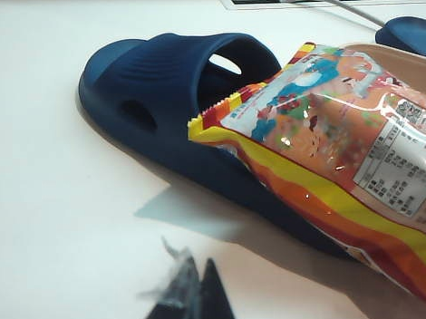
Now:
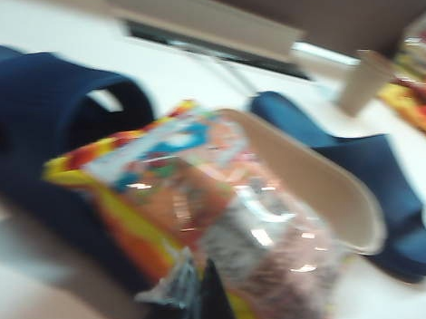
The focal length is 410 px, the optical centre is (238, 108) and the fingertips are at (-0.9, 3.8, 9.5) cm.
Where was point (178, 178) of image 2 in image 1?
[316, 116]
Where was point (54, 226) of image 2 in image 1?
[213, 185]
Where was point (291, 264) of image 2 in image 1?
out of view
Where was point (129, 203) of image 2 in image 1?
[272, 149]
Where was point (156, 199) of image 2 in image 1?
[298, 141]
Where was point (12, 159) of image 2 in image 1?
[159, 131]
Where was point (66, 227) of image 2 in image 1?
[224, 184]
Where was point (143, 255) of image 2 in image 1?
[299, 198]
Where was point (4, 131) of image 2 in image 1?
[148, 108]
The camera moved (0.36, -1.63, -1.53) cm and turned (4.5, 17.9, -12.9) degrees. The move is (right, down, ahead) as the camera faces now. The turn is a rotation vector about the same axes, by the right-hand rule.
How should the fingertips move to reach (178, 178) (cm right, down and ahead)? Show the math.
In image 1: (316, 116)
Lens distortion: small
With the camera's turn undone = (316, 116) rotated by (-4.5, -17.9, 12.9) degrees = (180, 151)
Disparity in y = 151 - 178 = -27 px
Pixels from centre = 151 - 108 = 43 px
Depth = (focal length * move down - pixels from centre * move ahead) / disparity = (410 * (-1.63) - 43 * (-1.53)) / (-27) = (-668.3 - (-65.79)) / (-27) = -602.51 / (-27) = 22.3 cm
Right of the camera = (x - centre x) * depth / focal length = (178 - 238) * 22.3 / 410 = -3.3 cm
Down from the camera = (y - centre y) * depth / focal length = (178 - 108) * 22.3 / 410 = 3.8 cm
From the fingertips = (right, down, depth) - fingertips = (-3.3, 3.8, 22.3) - (-0.9, 3.8, 9.5) = (-2.4, 0.0, 12.8) cm
Is that point where the fingertips would close? no
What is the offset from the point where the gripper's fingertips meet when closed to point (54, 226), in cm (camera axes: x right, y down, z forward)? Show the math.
In image 1: (213, 185)
Lens distortion: small, but the parallax is too slight for a reliable depth
Depth ~ 25.9 cm
Right of the camera ~ -11.5 cm
Down from the camera ~ 7.3 cm
From the fingertips = (right, down, depth) - fingertips = (-11.5, 7.3, 25.9) - (-0.9, 3.8, 9.5) = (-10.6, 3.5, 16.4) cm
Is that point where the fingertips would close? no
